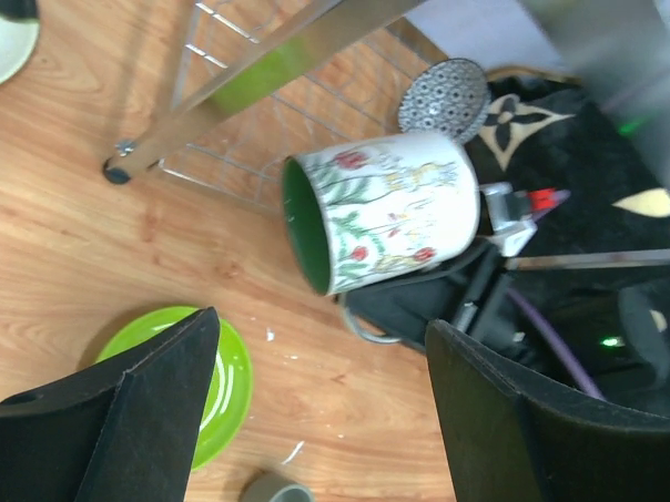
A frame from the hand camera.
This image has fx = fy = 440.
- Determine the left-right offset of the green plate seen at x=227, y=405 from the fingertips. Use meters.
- left 0.093 meters
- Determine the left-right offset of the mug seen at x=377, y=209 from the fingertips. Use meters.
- right 0.033 meters
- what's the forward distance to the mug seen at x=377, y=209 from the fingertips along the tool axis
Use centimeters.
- approximately 12.1 centimeters
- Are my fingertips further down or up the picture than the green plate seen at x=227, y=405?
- up
